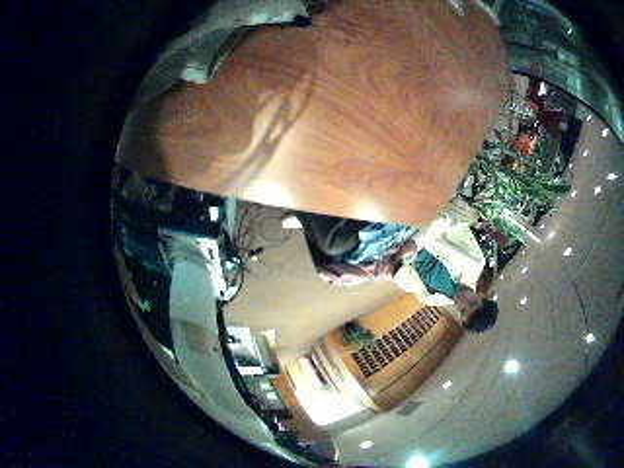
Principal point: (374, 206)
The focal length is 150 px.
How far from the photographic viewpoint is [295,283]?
139.6 centimetres

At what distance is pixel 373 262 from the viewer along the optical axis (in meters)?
0.534

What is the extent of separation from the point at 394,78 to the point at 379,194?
0.155 meters

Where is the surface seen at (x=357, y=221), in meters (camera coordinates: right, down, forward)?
(-0.063, 0.059, 0.563)

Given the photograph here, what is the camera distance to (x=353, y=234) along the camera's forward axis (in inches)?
20.81

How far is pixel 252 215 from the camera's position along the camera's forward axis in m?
0.773

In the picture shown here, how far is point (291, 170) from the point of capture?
0.133 metres

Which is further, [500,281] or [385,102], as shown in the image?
[500,281]

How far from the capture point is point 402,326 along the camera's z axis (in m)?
3.869

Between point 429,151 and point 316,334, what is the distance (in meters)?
4.668

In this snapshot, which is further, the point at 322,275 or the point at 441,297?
the point at 441,297

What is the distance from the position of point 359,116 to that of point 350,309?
3.672 metres

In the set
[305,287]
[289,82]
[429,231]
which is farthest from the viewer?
[305,287]

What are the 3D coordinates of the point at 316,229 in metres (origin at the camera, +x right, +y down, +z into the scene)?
(-0.207, 0.084, 0.506)

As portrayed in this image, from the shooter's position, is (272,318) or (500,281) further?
(500,281)

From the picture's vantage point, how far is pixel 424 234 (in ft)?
2.169

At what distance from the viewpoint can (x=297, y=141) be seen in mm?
121

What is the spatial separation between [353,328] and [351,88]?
475.6 cm

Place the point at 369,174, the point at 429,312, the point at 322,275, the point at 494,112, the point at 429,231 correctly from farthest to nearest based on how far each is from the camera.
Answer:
the point at 429,312
the point at 429,231
the point at 322,275
the point at 494,112
the point at 369,174

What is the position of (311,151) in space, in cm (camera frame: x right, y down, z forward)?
(-6.3, -5.5, 13.4)

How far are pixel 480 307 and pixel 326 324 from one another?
3.628 m

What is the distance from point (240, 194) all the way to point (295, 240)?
1.152 metres

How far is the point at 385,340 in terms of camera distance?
3.523 m
